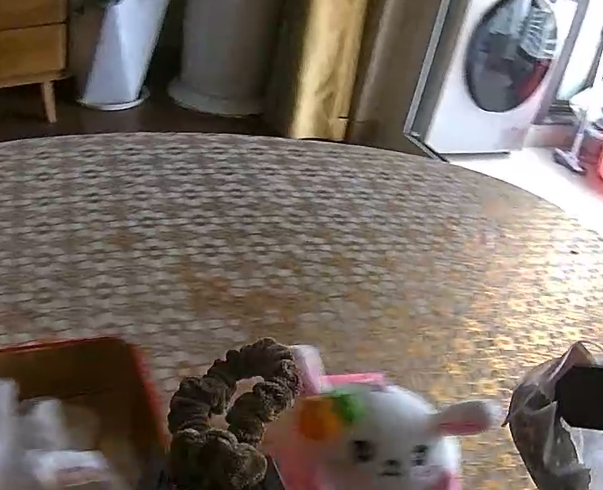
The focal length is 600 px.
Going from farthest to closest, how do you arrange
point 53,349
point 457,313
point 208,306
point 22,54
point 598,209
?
point 598,209 → point 22,54 → point 457,313 → point 208,306 → point 53,349

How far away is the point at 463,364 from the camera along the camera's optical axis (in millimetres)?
502

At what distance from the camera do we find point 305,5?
5.287 feet

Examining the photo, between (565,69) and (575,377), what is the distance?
2590mm

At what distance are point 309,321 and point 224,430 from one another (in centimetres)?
36.1

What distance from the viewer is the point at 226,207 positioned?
1.990 feet

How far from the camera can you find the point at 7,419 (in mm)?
298

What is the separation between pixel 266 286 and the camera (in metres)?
0.522

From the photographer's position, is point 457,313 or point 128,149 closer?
point 457,313

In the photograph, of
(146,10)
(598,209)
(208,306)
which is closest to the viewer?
(208,306)

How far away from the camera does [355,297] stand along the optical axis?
0.538m

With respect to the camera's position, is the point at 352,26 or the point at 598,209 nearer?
the point at 352,26

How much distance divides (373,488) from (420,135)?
1.798m

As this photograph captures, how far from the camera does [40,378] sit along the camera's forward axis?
1.115ft

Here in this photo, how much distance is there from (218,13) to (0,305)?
1.493 meters

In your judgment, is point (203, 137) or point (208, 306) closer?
point (208, 306)

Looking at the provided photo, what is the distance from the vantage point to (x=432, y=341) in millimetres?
517

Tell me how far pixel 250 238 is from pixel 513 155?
2.055m

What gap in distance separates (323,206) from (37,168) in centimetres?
30.7

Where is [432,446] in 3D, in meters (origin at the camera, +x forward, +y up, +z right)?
(0.321, -0.110, 0.076)

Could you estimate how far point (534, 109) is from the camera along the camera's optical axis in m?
2.259

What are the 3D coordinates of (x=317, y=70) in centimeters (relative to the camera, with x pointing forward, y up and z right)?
(171.6, 50.6, 5.5)

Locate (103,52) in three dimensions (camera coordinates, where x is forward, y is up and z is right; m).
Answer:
(1.644, 0.576, -0.556)
